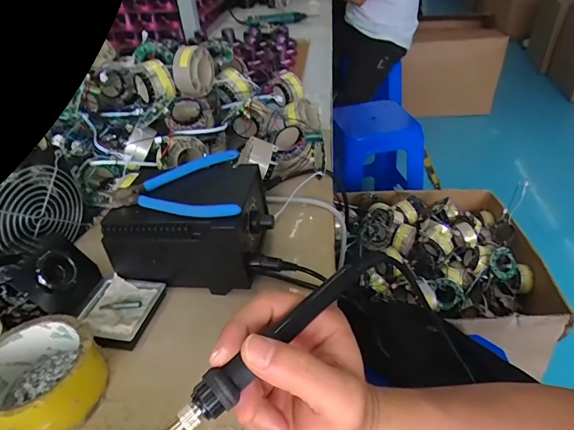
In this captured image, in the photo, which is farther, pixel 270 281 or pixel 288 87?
pixel 288 87

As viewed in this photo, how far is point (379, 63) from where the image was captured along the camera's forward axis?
1843 mm

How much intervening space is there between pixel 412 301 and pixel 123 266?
593mm

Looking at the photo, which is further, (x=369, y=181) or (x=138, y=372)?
(x=369, y=181)

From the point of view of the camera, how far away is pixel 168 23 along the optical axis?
127.0 cm

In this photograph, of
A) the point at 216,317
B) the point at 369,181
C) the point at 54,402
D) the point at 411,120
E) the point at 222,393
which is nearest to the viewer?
the point at 222,393

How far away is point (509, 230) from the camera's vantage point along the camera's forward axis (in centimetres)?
95.0

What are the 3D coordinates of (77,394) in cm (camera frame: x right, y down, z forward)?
(-15.6, 13.3, 29.0)

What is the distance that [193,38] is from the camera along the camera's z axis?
43.21 inches

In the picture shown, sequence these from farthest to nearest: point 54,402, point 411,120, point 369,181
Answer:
point 369,181 → point 411,120 → point 54,402

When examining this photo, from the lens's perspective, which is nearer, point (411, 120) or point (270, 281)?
point (270, 281)

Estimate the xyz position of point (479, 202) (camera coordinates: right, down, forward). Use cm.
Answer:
(51.7, -3.4, 104.6)

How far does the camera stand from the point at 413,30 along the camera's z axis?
6.305ft

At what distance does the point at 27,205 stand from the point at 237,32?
1.03m

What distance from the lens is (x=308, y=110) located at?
24.18 inches

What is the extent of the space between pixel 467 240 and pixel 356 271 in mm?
288

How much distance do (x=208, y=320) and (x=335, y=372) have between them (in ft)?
0.63

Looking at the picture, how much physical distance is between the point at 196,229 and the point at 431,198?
84.5 cm

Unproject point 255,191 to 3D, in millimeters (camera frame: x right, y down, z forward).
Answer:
(-34, -25, 424)

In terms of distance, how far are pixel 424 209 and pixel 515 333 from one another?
1.262 ft

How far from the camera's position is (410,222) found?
0.99 m

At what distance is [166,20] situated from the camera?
1268 mm

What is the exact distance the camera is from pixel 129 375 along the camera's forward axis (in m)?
0.33
